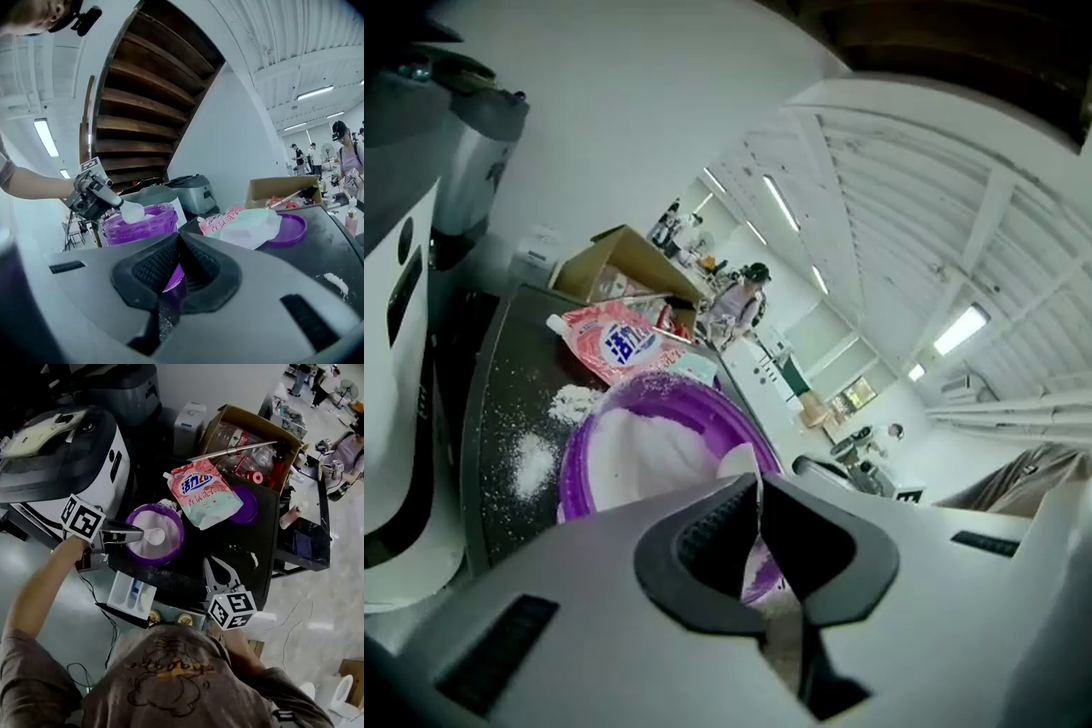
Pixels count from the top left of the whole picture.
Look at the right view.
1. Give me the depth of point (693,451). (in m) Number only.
0.2
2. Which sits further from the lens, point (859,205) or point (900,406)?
point (900,406)
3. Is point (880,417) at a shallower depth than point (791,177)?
no
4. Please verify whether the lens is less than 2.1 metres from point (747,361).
no
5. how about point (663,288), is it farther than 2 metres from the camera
no
